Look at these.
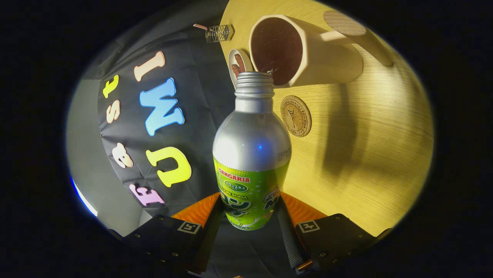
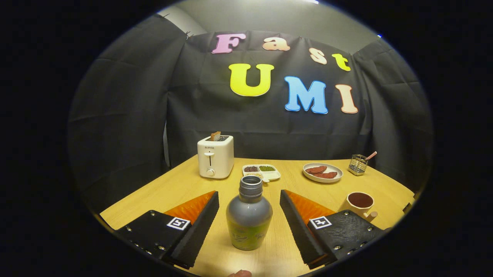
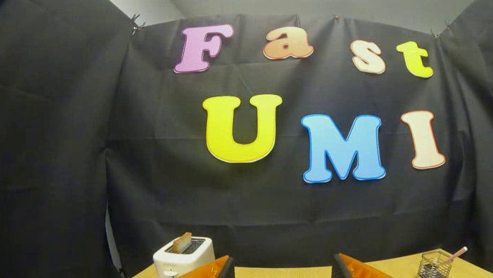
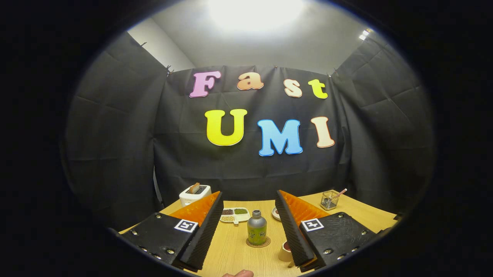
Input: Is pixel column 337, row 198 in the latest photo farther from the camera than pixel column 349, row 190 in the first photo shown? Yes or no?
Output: Yes.
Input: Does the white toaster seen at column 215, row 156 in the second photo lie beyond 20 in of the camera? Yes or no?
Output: No.
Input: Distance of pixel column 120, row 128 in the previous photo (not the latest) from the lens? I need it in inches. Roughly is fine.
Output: 38 in.
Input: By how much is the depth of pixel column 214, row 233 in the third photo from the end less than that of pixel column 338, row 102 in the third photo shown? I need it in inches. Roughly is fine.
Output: 28 in.
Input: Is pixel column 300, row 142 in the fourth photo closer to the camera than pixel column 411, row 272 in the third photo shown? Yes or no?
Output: No.
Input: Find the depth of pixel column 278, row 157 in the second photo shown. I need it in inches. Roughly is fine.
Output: 32 in.
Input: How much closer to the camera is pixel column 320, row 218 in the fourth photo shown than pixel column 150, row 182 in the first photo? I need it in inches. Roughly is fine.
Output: 25 in.
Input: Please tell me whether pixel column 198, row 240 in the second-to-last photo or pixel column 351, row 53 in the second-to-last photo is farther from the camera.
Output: Pixel column 351, row 53 in the second-to-last photo.
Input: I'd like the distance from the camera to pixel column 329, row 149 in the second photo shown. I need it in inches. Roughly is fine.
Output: 31 in.
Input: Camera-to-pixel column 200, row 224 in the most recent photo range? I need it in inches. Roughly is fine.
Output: 3 in.
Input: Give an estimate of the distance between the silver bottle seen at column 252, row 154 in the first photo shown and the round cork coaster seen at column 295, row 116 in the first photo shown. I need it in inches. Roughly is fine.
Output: 8 in.
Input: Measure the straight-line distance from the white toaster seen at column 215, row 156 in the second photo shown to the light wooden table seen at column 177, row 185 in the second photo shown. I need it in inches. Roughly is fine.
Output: 7 in.
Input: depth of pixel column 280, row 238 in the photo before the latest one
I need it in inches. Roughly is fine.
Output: 31 in.
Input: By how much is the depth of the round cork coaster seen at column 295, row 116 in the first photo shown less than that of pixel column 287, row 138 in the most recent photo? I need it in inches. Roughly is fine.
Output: 26 in.
